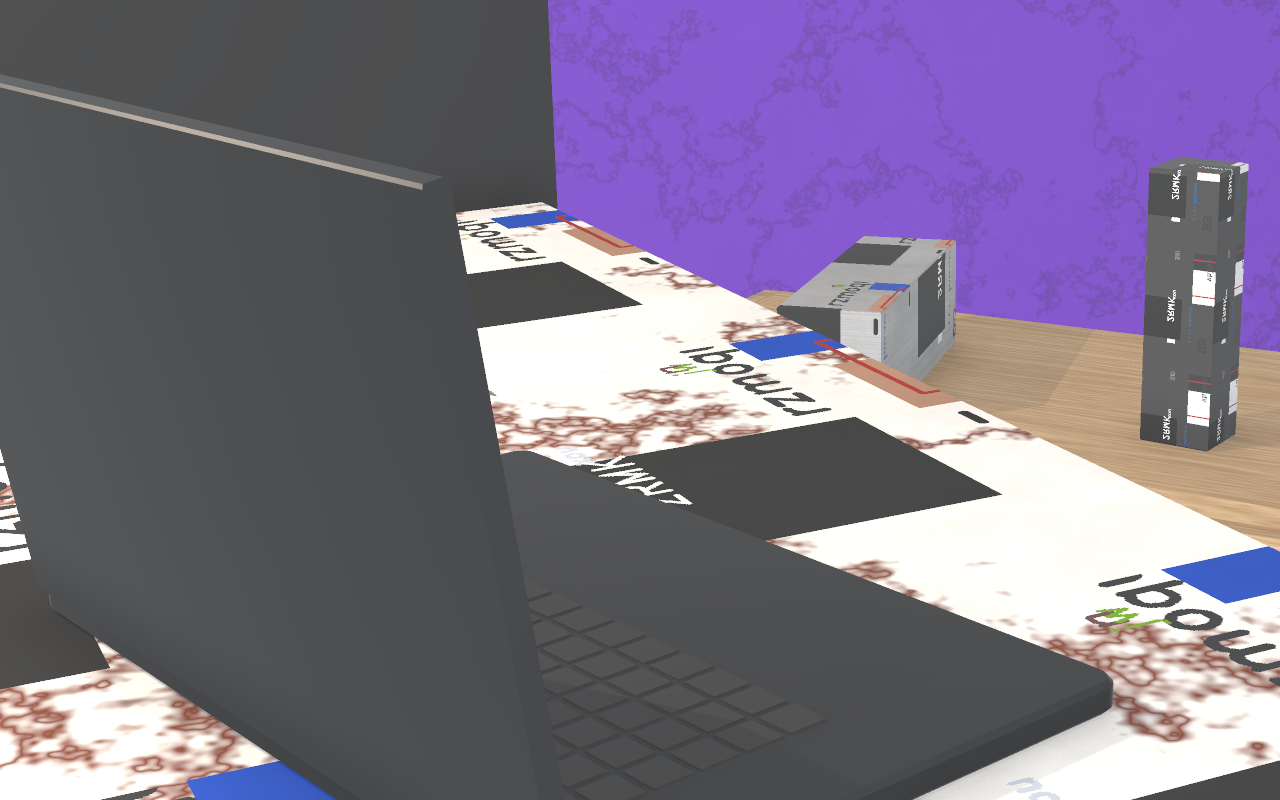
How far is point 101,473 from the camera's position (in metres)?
0.750

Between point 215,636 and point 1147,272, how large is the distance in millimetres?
772

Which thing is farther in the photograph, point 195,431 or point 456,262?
point 195,431

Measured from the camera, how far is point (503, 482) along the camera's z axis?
0.543m

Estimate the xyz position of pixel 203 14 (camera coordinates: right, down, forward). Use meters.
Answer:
(-0.295, -0.261, 1.449)

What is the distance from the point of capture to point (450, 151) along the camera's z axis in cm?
154.5

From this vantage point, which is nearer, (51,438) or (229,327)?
(229,327)

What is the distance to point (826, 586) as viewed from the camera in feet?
2.673

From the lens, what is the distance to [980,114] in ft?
10.081

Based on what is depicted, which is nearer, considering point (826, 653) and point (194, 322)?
point (194, 322)

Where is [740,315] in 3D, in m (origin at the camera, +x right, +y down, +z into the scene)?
(0.059, -0.049, 1.251)

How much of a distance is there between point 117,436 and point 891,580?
0.309 metres

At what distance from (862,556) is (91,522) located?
0.307 m

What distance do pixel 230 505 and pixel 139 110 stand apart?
0.126 m

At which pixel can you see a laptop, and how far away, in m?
(362,519), 0.598 m

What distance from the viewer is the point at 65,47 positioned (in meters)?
1.418

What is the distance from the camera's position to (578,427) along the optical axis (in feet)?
3.464

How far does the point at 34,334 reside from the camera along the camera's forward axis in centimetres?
75.4
